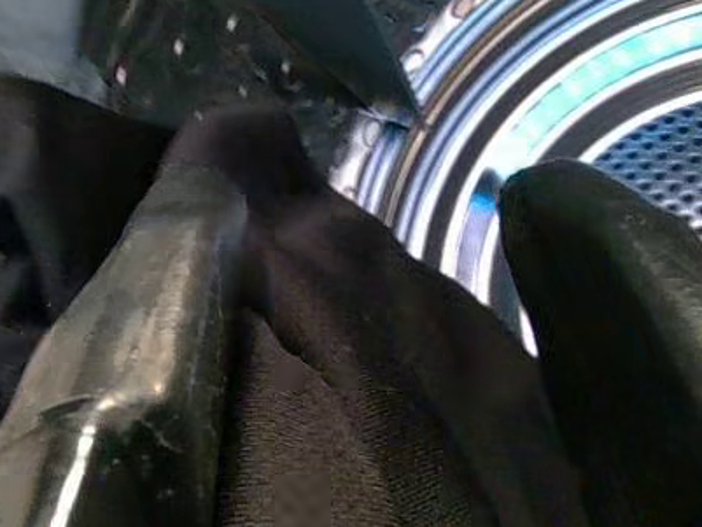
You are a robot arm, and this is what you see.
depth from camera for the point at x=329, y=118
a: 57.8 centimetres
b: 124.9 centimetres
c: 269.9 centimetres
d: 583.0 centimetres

a

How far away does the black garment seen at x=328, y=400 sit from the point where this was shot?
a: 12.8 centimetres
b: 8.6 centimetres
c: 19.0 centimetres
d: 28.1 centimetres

b

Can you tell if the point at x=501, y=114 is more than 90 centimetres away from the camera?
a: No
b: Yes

a

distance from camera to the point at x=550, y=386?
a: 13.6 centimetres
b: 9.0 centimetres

b

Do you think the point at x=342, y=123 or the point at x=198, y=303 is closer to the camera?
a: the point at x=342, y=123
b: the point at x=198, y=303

b

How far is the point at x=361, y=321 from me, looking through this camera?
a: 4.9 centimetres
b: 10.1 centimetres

b

